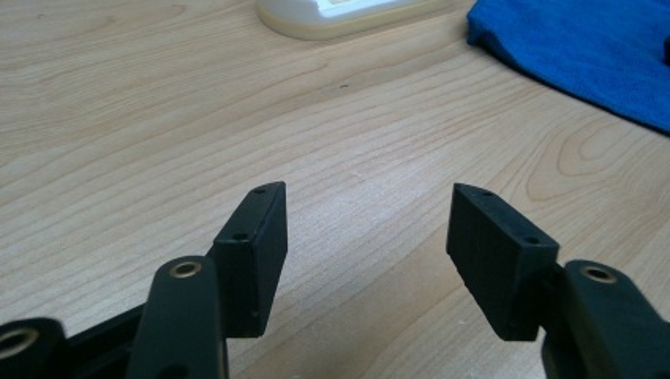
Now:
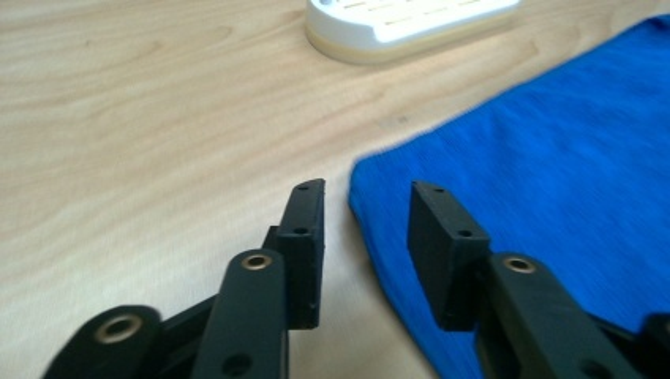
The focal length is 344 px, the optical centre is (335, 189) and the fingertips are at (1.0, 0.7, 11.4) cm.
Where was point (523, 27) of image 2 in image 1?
[462, 10]
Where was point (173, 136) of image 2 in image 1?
[124, 100]
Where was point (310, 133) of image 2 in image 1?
[257, 97]
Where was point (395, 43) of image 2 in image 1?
[340, 19]
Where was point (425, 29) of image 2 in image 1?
[369, 6]
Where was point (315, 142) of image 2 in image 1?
[261, 105]
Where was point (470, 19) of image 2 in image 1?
[412, 0]
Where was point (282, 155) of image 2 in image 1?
[229, 116]
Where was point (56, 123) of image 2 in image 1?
[6, 87]
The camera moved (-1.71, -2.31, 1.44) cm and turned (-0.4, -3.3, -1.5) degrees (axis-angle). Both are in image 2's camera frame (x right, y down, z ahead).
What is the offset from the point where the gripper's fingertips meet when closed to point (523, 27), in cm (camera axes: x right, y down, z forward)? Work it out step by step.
Match in image 1: (462, 10)
Lens distortion: small
Without the rotation = (462, 10) rotated by (0.4, 3.3, 1.5) degrees = (490, 6)
Disparity in x = 490 - 523 = -33 px
Pixels from centre = 490 - 335 = 155 px
Depth = (focal length * move right - pixels from centre * move ahead) / disparity = (344 * (-1.71) - 155 * 1.44) / (-33) = (-588.24 - 223.2) / (-33) = -811.44 / (-33) = 24.6 cm
Right of the camera ~ 13.6 cm
Down from the camera ~ -11.7 cm
From the fingertips = (right, down, depth) - fingertips = (13.6, -11.7, 24.6) - (1.0, 0.7, 11.4) = (12.6, -12.4, 13.2) cm
Is that point where the fingertips would close? no
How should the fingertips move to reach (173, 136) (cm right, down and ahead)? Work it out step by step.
Match in image 1: (124, 100)
Lens distortion: small
Without the rotation = (124, 100) rotated by (0.4, 3.3, 1.5) degrees = (152, 95)
Disparity in y = 95 - 136 = -41 px
Pixels from centre = 95 - 189 = -94 px
Depth = (focal length * move down - pixels from centre * move ahead) / disparity = (344 * (-2.31) - (-94) * 1.44) / (-41) = (-794.64 - (-135.36)) / (-41) = -659.28 / (-41) = 16.1 cm
Right of the camera = (x - centre x) * depth / focal length = (173 - 335) * 16.1 / 344 = -7.6 cm
Down from the camera = (y - centre y) * depth / focal length = (136 - 189) * 16.1 / 344 = -2.5 cm
From the fingertips = (right, down, depth) - fingertips = (-7.6, -2.5, 16.1) - (1.0, 0.7, 11.4) = (-8.6, -3.2, 4.7) cm
Is that point where the fingertips would close? no
